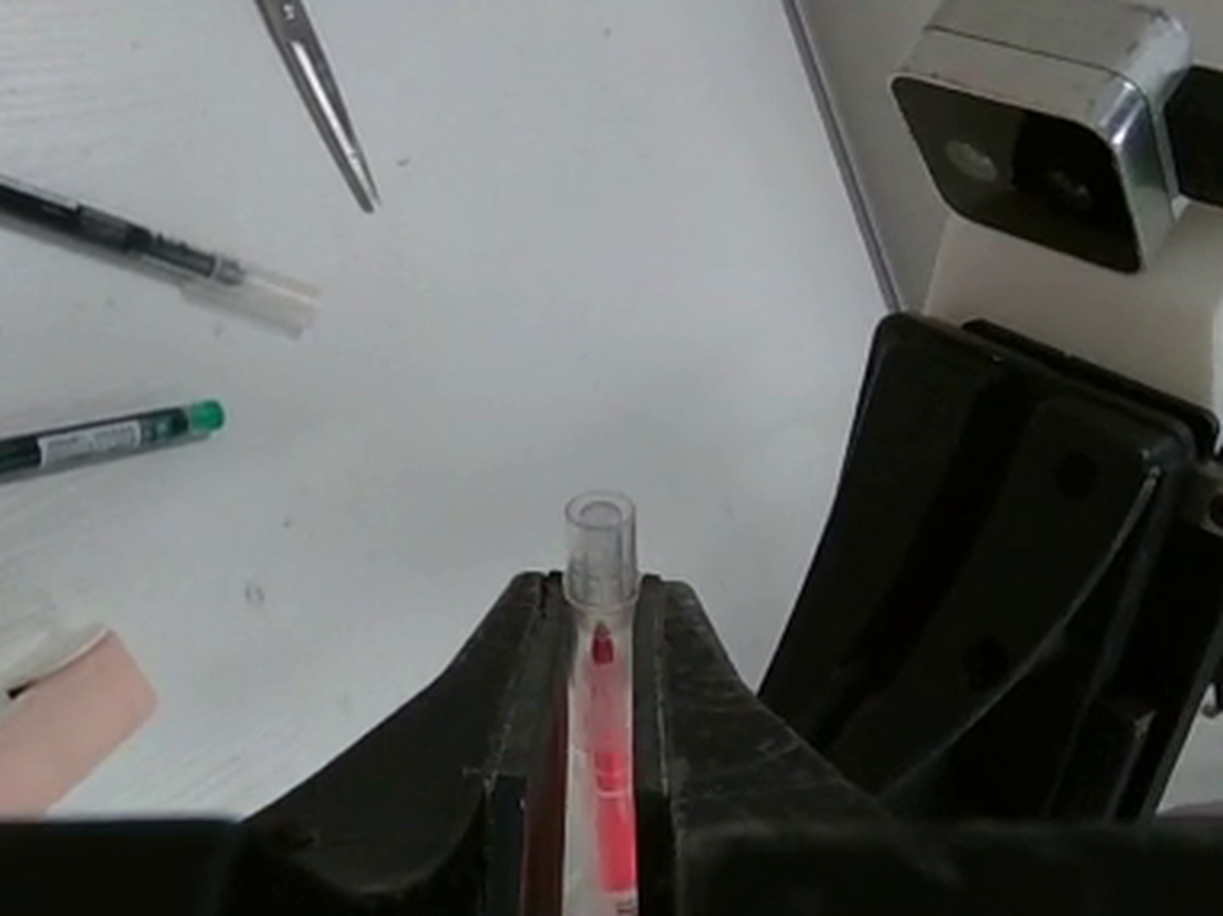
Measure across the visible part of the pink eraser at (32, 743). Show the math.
Physical size ≈ 2.4 cm
Edge pixels: (5, 711), (71, 789)
Size in the image = sqrt((71 - 5)^2 + (789 - 711)^2) = 102 px
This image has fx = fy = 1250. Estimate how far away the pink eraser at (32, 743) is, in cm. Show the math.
Distance = focal length * physical size / size in the image = 1250 * 2.4 / 102 = 29.4 cm
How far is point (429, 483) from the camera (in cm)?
44.4
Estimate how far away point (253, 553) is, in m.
0.383
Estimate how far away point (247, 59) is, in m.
0.412
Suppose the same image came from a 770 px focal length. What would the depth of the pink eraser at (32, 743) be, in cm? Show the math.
Distance = focal length * physical size / size in the image = 770 * 2.4 / 102 = 18.1 cm
